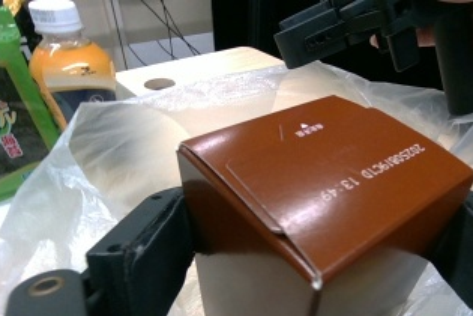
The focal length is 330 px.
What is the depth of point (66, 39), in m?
0.245
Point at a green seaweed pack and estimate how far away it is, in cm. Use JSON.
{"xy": [14, 133], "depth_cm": 29.0}
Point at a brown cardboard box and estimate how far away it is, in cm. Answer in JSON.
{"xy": [325, 191], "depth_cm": 6.4}
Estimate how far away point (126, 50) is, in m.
1.613
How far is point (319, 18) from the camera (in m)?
0.190
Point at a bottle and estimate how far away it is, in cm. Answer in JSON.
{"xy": [71, 65], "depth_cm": 24.6}
